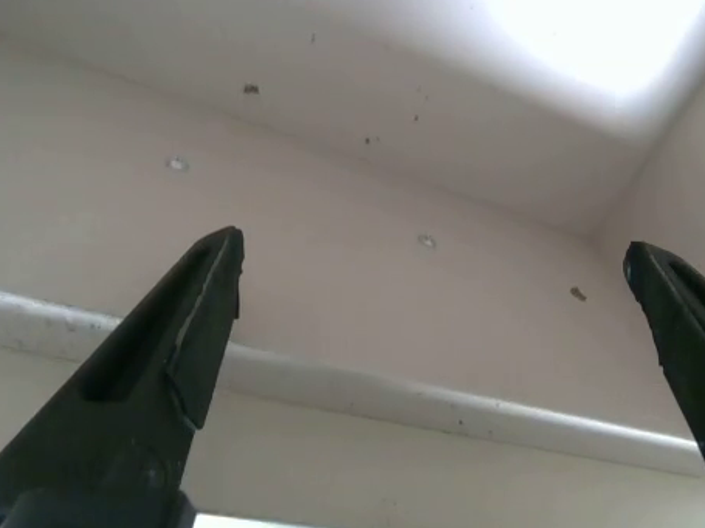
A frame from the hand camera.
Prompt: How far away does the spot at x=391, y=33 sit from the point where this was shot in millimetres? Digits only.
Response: 220

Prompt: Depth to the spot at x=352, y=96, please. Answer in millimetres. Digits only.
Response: 234

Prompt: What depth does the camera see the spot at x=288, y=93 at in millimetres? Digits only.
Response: 233

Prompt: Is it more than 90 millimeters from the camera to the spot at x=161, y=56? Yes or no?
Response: yes

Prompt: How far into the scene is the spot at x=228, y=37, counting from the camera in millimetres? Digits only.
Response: 220

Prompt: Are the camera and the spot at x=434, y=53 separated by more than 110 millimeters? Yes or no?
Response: yes

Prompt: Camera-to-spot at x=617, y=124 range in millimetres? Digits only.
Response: 239

